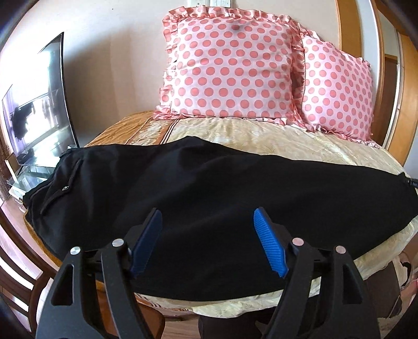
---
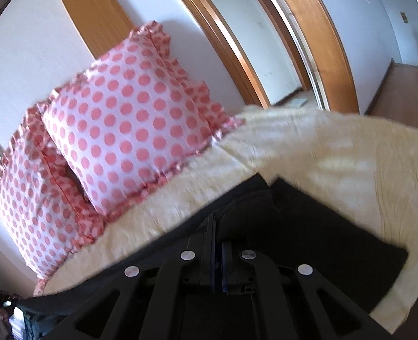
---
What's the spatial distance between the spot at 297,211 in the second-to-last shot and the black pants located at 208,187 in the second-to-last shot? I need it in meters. ~0.128 m
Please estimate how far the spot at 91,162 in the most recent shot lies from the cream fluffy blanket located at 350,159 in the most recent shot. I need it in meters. ~0.476 m
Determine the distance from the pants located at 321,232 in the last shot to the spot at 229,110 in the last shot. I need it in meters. ~0.512 m
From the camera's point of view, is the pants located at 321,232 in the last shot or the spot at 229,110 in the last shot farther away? the spot at 229,110 in the last shot
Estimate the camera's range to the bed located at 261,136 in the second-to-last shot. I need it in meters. ~0.389 m
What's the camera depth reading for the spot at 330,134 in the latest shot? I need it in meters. ~0.209 m
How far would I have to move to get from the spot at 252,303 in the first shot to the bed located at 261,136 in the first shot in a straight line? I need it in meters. ~0.365 m
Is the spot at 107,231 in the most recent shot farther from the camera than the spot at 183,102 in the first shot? nope
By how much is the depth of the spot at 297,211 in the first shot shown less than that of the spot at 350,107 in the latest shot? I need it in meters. 0.885 m
